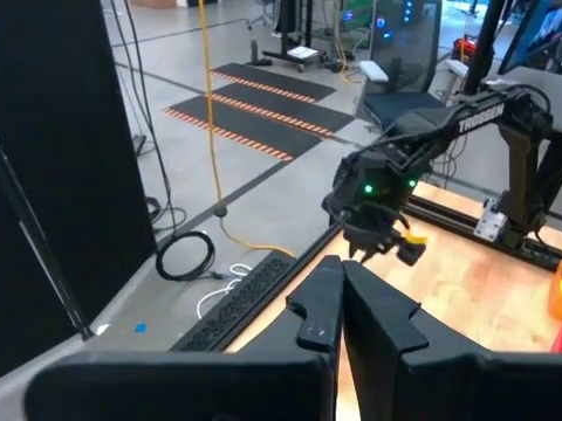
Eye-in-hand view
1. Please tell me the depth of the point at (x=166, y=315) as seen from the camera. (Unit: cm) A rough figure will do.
178 cm, roughly.
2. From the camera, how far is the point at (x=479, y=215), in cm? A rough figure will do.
Around 99 cm.
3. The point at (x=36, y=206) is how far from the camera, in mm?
About 1333 mm.
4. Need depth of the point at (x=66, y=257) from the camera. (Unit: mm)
Depth: 1504 mm.
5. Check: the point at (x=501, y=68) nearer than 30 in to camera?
no
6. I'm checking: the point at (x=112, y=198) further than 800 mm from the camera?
yes
